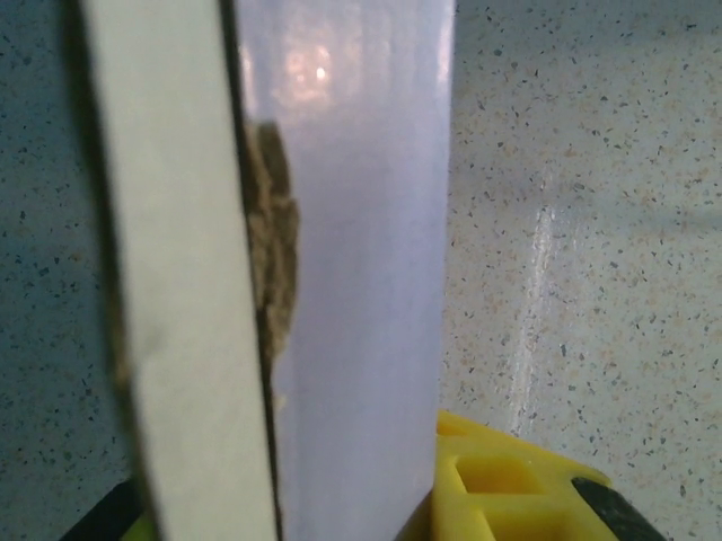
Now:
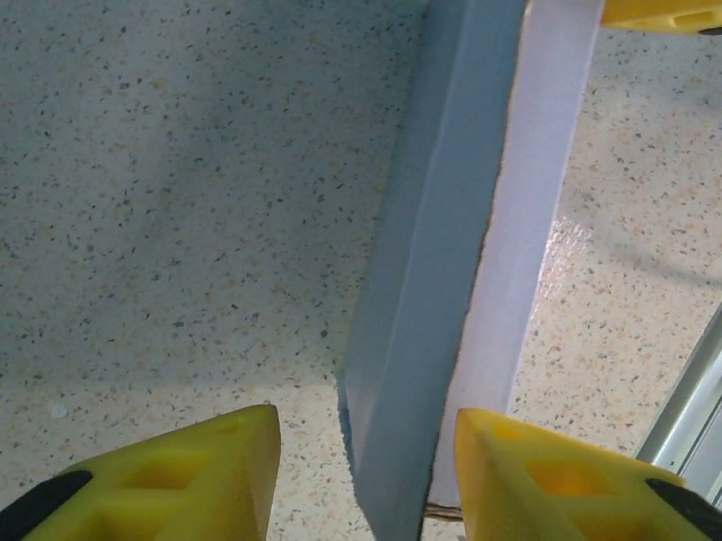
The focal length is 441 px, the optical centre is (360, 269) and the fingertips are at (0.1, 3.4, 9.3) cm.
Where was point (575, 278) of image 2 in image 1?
[600, 280]
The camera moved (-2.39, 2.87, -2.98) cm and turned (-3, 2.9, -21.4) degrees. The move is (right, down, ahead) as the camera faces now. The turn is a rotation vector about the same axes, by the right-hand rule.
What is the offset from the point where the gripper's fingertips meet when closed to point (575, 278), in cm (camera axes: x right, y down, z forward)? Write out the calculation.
Match in image 1: (600, 280)
Lens distortion: small
Without the rotation = (600, 280) rotated by (3, -2.9, 21.4) degrees = (556, 338)
Shift in y = 338 - 278 = 60 px
Pixels from centre = 338 - 269 = 69 px
Depth = (focal length · move down - pixels from centre · move ahead) / shift = (441 · 2.87 - 69 · (-2.98)) / 60 = (1265.67 - (-205.62)) / 60 = 1471.29 / 60 = 24.5 cm
Right of the camera = (x - centre x) · depth / focal length = (575 - 360) · 24.5 / 441 = 11.9 cm
Down from the camera = (y - centre y) · depth / focal length = (278 - 269) · 24.5 / 441 = 0.5 cm
Offset = (right, down, depth) - fingertips = (11.9, 0.5, 24.5) - (0.1, 3.4, 9.3) = (11.8, -2.9, 15.2) cm
Is that point where the fingertips would close? no
